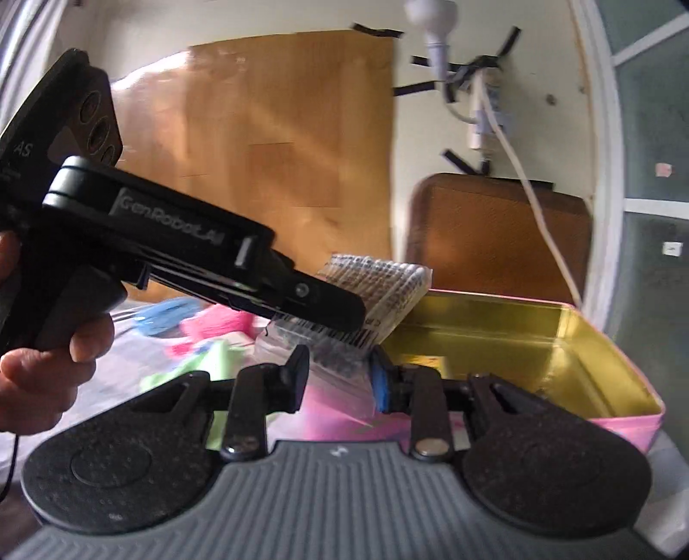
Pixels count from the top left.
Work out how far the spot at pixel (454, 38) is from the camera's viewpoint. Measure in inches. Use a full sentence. The camera sees the spot at pixel (454, 38) at a depth of 17.8 in.
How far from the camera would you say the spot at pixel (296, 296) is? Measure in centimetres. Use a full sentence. Measured from the camera, the spot at pixel (296, 296) is 12.1 cm away.
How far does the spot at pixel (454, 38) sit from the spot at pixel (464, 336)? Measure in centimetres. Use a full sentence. Going straight from the spot at pixel (464, 336) to the spot at pixel (454, 38) covers 53.8 cm.
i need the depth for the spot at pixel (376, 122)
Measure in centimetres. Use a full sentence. The spot at pixel (376, 122) appears at a camera distance of 51.4 cm.
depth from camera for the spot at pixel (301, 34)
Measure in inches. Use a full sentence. The spot at pixel (301, 34) sits 19.0 in from the camera.
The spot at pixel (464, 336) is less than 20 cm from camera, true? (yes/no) no
